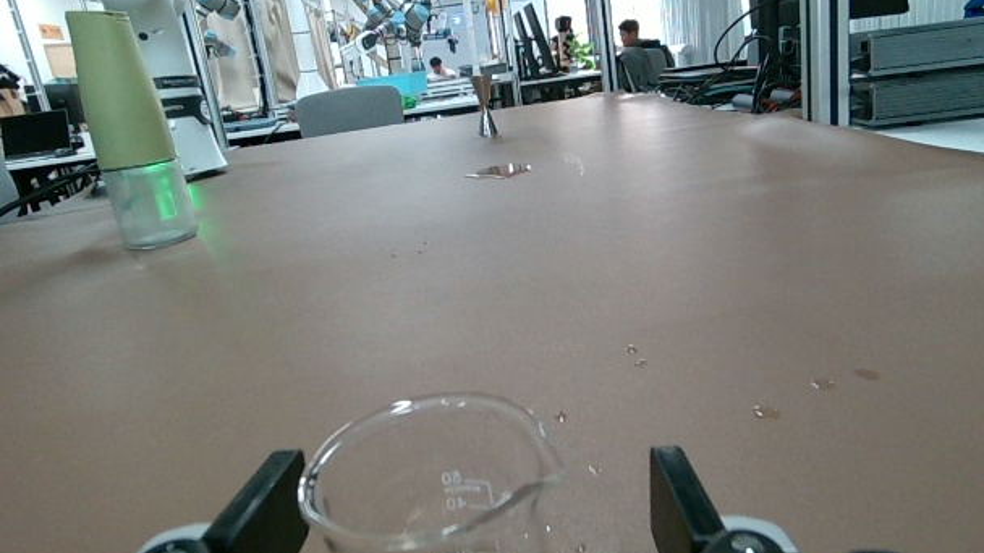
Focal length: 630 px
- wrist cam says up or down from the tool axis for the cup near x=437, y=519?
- Down
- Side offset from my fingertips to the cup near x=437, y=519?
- Left by 0.5 in
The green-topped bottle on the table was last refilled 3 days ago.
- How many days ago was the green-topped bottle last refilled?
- It was last refilled 3 days ago.
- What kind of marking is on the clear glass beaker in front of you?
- White printed numbers and lines
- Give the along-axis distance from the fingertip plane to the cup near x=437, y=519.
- 0.3 in
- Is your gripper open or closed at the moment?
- Your gripper is open, with its two black fingers spread apart.
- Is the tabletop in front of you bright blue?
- No, the tabletop is brown.
